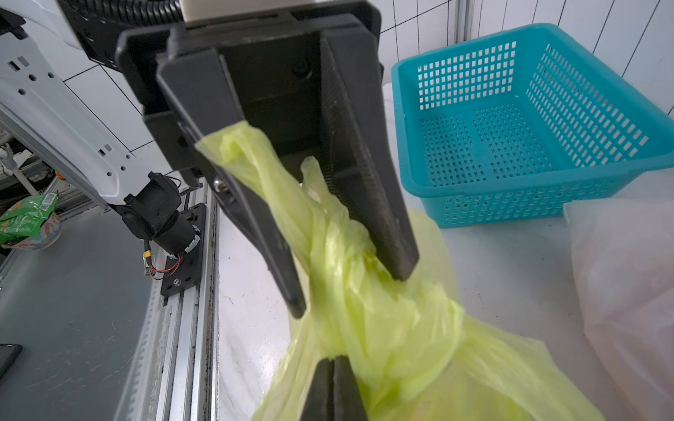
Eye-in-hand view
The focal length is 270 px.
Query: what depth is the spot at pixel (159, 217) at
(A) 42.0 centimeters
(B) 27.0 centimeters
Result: A
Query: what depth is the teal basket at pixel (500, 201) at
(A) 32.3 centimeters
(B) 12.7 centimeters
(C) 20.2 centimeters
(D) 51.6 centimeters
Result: A
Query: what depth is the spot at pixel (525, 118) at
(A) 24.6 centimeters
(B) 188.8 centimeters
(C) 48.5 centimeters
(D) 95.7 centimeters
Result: C
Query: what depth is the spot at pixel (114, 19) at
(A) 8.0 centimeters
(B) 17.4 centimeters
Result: B
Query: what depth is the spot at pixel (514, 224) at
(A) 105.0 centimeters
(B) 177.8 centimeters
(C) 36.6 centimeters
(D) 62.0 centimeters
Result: C
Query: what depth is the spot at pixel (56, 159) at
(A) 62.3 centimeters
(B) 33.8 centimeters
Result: B
